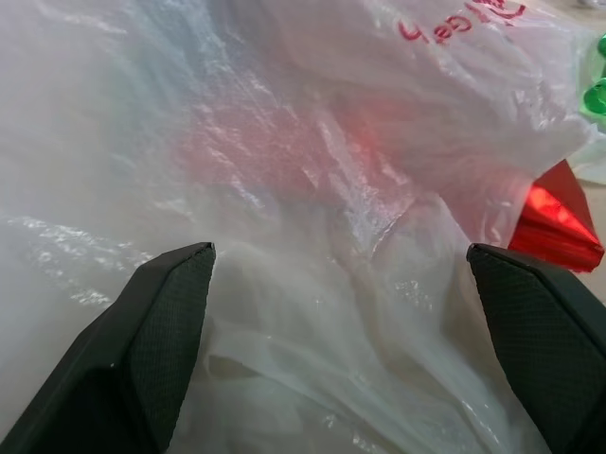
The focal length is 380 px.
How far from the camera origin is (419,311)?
9.4cm

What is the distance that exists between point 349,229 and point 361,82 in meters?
0.04

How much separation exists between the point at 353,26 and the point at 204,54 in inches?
1.81

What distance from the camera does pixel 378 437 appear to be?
0.258 feet

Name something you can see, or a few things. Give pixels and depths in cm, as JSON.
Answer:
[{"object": "shiny red scrap", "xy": [554, 222], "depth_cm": 10.4}]

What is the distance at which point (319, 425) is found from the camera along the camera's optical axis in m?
0.08

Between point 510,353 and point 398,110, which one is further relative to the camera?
point 398,110

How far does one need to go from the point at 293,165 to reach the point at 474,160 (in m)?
0.05

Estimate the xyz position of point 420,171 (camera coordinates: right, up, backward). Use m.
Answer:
(0.035, 0.018, -0.112)

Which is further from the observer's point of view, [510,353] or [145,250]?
[145,250]

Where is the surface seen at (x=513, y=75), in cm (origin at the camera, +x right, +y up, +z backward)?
(5.6, 4.2, -9.9)

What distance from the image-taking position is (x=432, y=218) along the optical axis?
10.6cm

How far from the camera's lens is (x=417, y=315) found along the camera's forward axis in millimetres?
93

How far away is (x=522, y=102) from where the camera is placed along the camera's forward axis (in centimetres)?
10.0

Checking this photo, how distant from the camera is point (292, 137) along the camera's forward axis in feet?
0.37

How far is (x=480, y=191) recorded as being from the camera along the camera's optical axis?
0.358 ft

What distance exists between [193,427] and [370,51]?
10.5 centimetres

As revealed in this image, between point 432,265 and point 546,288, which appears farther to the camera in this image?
point 432,265
